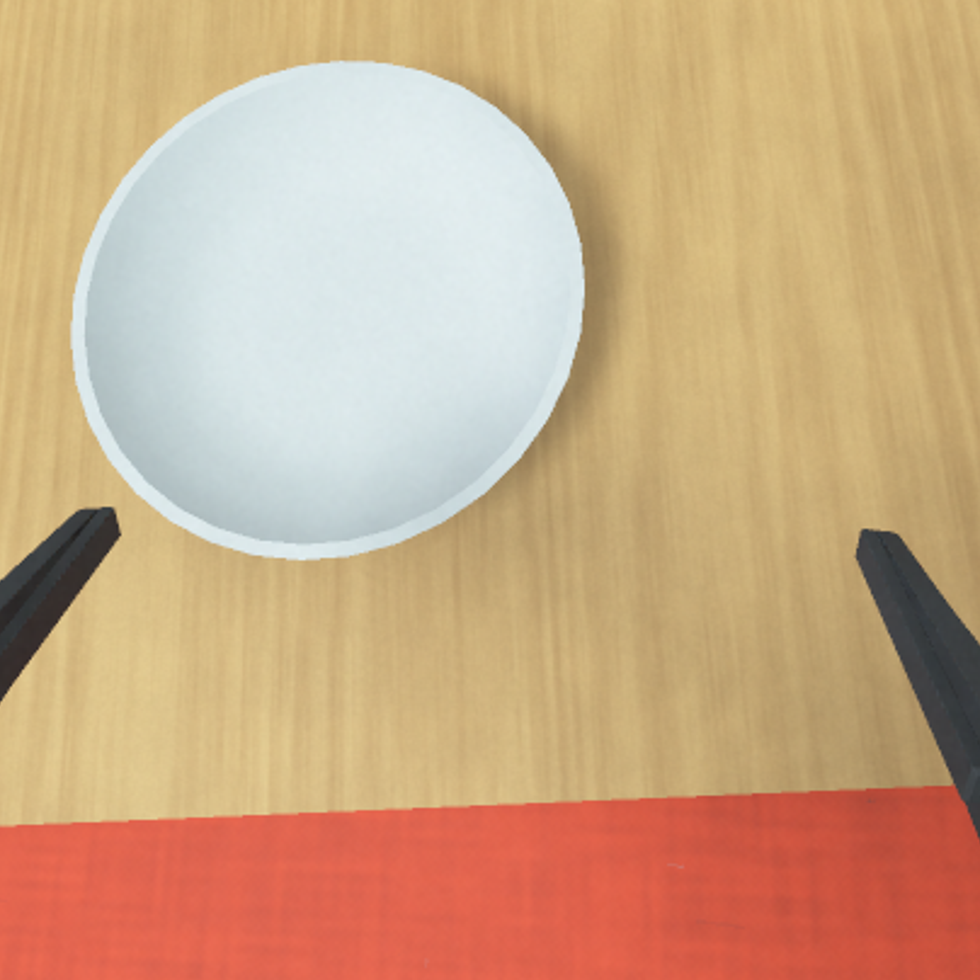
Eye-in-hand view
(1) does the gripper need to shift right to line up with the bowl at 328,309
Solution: No
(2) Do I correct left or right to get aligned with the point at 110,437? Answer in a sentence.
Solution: The lateral correction needed for the point at 110,437 is to the left.
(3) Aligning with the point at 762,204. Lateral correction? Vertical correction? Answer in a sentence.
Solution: The gripper is lined up with the point at 762,204 once it moves 0.056 m to the right and 0.013 m up.
